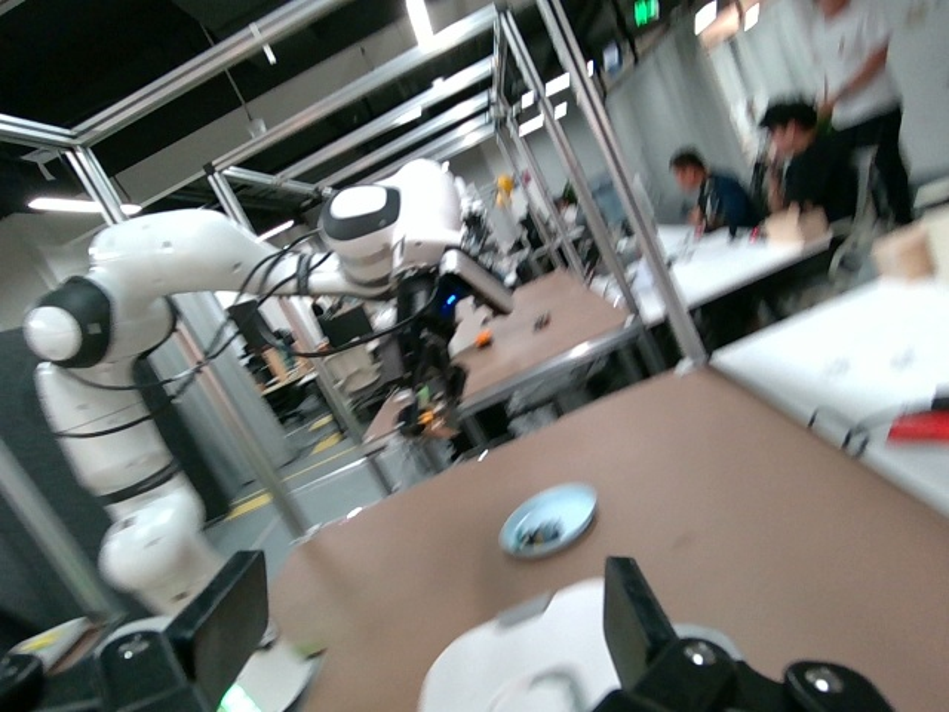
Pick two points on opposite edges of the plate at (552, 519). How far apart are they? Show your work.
True size ≈ 18.9 cm
Edge pixels: (502, 545), (595, 499)
Apparent size = √((595 - 502)² + (545 - 499)²) = 104 px
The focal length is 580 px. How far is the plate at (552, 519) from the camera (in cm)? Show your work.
Distance = focal length · true size / apparent size = 580 · 18.9 / 104 = 105.4 cm
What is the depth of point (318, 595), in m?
1.207
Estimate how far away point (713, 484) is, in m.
0.941
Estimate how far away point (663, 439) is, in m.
1.160
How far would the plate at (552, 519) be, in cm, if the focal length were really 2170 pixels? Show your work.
Distance = focal length · true size / apparent size = 2170 · 18.9 / 104 = 394.4 cm
